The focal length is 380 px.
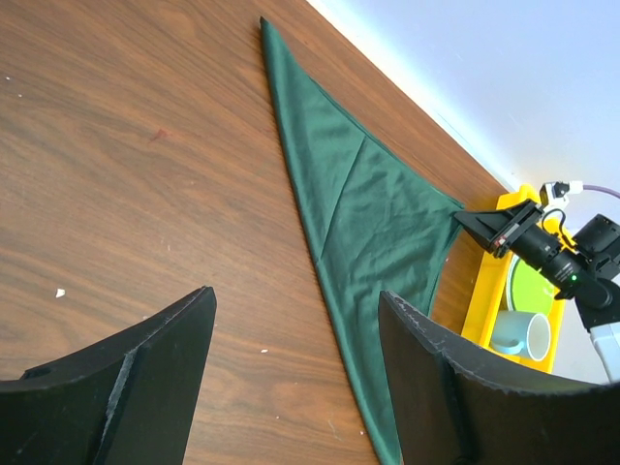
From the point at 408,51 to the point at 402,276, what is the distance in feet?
1.195

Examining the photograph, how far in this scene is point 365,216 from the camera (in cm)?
58.2

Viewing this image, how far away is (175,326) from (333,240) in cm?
44.5

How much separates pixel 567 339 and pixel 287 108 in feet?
2.651

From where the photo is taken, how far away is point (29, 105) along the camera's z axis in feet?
1.157

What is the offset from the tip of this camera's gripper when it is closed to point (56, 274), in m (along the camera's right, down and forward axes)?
(-0.240, 0.013, 0.209)

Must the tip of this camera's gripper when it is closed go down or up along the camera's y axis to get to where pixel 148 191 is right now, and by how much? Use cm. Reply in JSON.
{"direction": "up", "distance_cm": 7.3}

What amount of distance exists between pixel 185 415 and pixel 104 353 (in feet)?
0.144

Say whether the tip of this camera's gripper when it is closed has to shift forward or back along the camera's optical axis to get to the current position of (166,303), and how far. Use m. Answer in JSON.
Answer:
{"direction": "forward", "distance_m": 0.263}

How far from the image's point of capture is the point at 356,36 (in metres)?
0.589

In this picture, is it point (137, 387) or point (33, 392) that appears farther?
point (137, 387)

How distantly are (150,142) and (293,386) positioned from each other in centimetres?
34.6

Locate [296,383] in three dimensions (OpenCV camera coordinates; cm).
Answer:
(-2.6, 19.5, 49.8)

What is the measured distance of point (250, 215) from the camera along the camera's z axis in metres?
0.474

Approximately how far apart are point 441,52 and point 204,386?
58.4cm

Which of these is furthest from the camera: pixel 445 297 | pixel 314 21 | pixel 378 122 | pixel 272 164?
pixel 445 297

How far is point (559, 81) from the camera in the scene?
56.7cm

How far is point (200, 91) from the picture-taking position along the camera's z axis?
0.446m

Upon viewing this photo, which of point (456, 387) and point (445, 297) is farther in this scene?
point (445, 297)

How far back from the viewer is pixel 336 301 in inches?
21.28

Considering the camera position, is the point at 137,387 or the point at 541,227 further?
the point at 541,227

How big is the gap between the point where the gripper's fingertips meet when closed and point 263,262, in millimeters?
339

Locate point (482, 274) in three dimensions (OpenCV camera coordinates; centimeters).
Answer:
(32.2, 7.5, 72.6)

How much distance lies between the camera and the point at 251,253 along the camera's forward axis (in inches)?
18.60

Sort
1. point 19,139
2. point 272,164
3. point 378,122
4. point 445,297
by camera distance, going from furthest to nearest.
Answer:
point 445,297 → point 378,122 → point 272,164 → point 19,139

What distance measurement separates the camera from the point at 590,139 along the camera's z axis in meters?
0.651

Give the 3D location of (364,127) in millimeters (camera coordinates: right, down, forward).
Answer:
(76, -169, 590)
